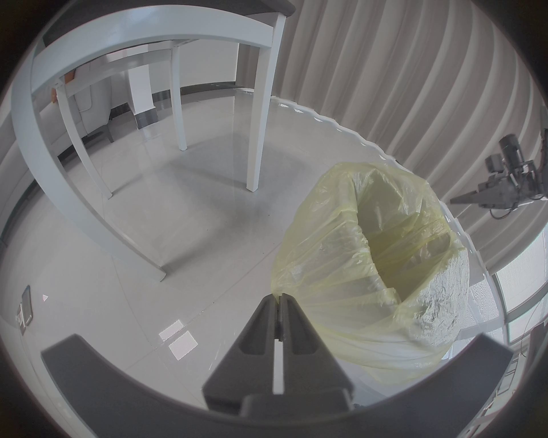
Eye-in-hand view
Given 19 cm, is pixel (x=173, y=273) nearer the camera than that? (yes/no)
No.
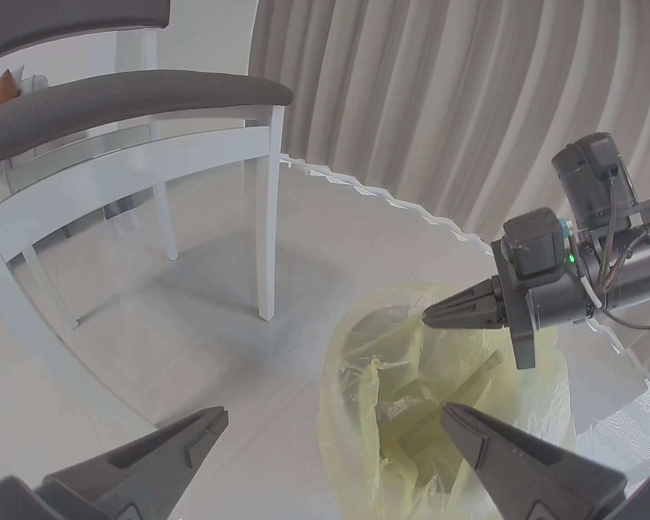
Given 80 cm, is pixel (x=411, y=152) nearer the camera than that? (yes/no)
No.
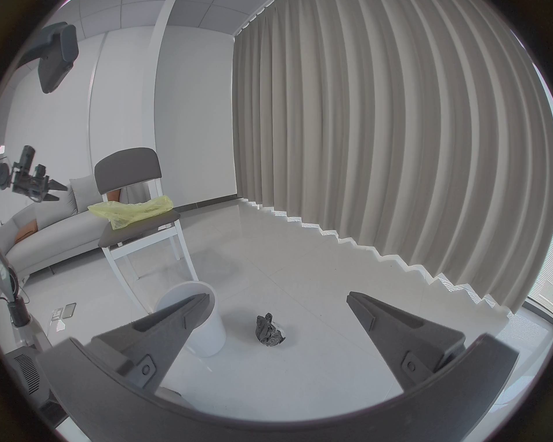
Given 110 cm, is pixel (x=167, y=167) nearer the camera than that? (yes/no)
No.
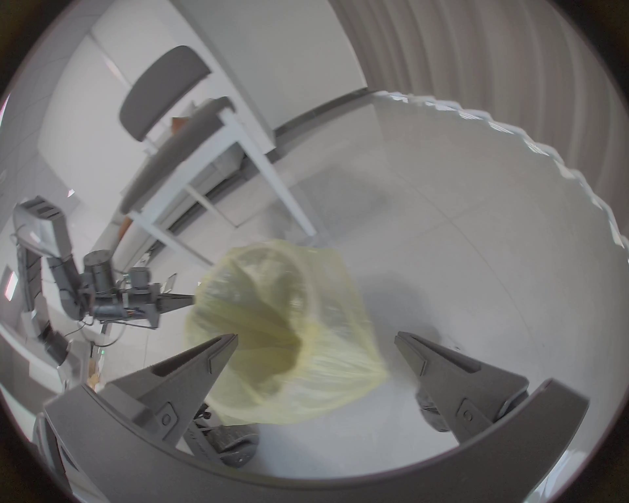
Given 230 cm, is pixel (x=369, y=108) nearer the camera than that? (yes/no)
Yes.
